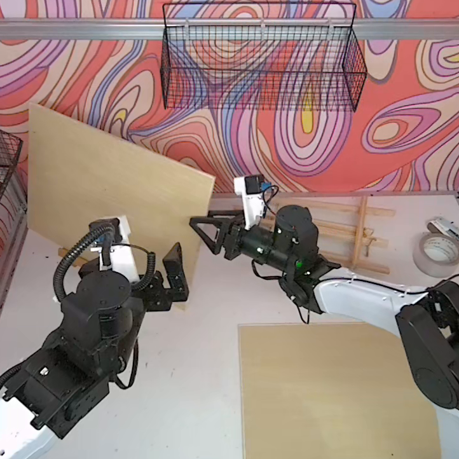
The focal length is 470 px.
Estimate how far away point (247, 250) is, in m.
0.806
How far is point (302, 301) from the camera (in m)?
0.738
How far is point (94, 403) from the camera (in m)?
0.509
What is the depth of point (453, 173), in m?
1.223
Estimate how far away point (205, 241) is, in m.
0.819
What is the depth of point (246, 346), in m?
0.942
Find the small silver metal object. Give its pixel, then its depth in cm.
(441, 226), 112.8 cm
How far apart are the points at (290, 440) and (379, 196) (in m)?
0.705
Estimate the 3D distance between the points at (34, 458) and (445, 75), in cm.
104.1
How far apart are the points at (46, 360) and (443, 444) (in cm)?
52.0
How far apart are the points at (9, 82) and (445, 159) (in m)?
1.057
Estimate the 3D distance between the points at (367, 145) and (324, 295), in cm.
59.3
